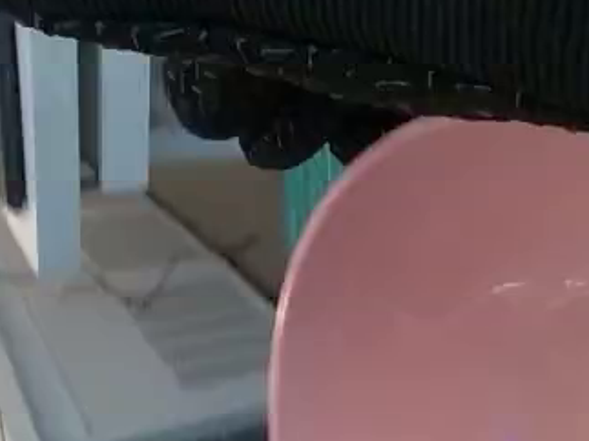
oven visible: no
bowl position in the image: (578, 420)
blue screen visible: no
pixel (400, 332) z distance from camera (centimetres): 15.8
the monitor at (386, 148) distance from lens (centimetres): monitor not found
